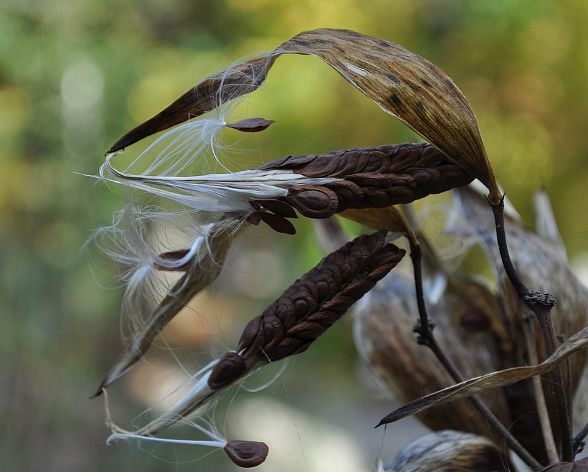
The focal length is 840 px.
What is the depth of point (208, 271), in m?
0.17
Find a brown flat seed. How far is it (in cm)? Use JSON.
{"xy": [313, 201], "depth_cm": 14.9}
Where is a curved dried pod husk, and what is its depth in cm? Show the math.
Position in the image: (369, 75)
Opposite edges: (122, 136), (468, 106)
Span in the image = sqrt((468 - 122)^2 + (136 - 106)^2) = 347 px
Real span: about 6.2 cm
Depth = focal length * real span / span in the image = 840 * 6.2 / 347 = 15.0 cm
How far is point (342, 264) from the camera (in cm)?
15.7
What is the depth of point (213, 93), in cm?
16.5
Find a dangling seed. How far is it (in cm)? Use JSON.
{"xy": [250, 124], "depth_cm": 15.5}
